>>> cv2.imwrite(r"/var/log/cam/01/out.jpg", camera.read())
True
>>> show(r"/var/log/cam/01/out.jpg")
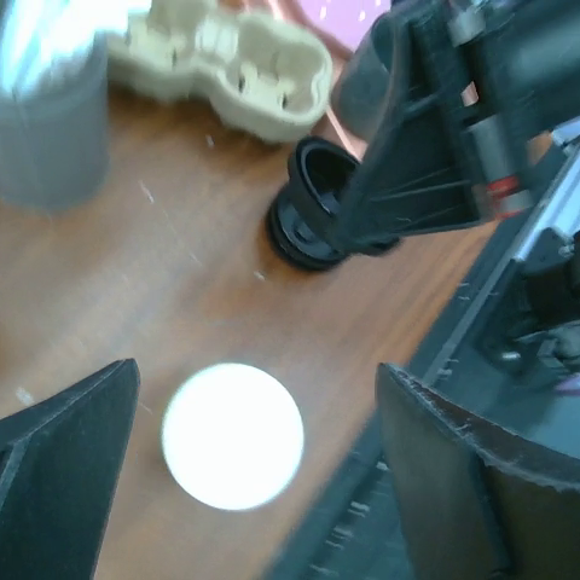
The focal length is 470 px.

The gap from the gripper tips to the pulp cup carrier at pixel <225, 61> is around 0.340 metres.
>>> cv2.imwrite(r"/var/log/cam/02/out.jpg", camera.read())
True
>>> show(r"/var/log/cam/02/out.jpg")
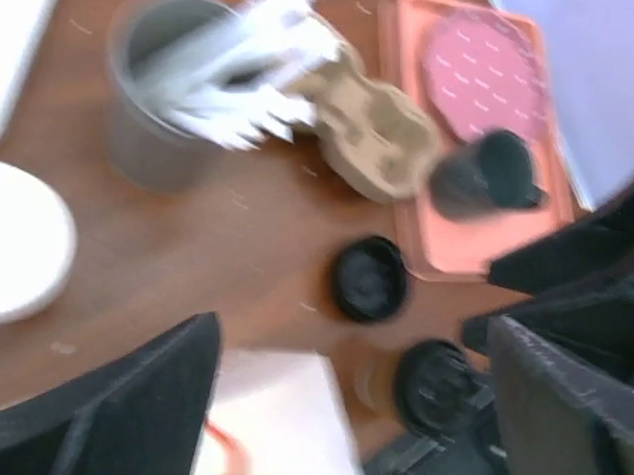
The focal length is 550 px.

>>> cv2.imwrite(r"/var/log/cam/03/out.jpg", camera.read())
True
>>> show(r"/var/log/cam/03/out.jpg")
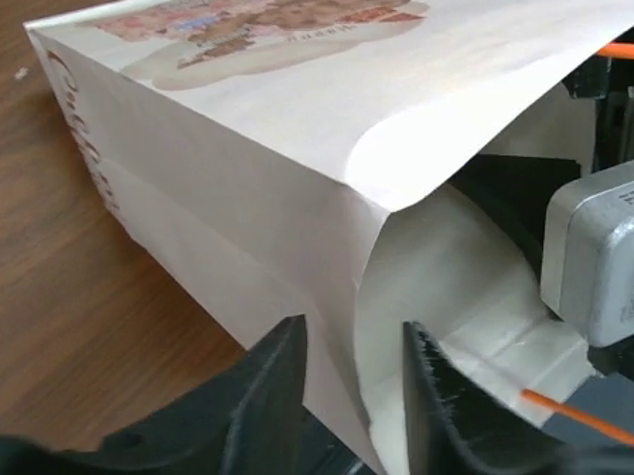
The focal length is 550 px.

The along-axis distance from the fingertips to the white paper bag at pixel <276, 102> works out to 0.055 metres.
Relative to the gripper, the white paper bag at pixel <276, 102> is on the left.
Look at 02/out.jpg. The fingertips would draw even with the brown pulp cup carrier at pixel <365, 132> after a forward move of 0.384 metres.
